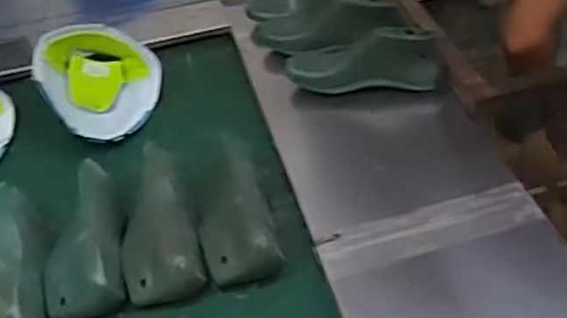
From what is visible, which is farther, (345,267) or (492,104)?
(492,104)

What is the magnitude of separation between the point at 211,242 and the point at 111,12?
595 mm

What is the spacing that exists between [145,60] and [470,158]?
1.590 ft

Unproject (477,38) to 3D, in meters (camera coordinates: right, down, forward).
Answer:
(0.513, -0.317, 1.764)

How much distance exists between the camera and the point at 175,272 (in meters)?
0.72

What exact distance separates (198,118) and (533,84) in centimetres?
45.1

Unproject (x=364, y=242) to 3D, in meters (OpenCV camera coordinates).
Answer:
(0.085, 0.088, 0.712)

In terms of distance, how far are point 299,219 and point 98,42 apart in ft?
1.41

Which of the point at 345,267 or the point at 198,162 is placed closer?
the point at 345,267

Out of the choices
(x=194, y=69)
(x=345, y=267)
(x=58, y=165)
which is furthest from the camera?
(x=194, y=69)

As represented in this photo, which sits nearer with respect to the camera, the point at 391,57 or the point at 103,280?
the point at 103,280

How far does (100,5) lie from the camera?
1194 millimetres

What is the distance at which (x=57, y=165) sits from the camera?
3.093 feet

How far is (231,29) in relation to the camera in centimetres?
107.4

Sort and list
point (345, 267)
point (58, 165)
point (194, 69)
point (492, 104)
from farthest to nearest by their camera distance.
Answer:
point (194, 69)
point (58, 165)
point (492, 104)
point (345, 267)

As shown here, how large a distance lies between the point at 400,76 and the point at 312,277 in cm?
29.9

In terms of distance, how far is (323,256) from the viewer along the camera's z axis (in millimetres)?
716

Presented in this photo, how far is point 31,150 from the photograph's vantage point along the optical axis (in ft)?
3.14

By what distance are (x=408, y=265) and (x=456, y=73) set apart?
30.4 cm

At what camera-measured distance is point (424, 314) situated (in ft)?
2.15

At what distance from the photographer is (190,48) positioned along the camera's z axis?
3.549 feet

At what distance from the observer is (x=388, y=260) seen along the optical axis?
2.267 ft

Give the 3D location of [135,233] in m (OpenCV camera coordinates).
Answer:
(-0.163, 0.081, 0.764)
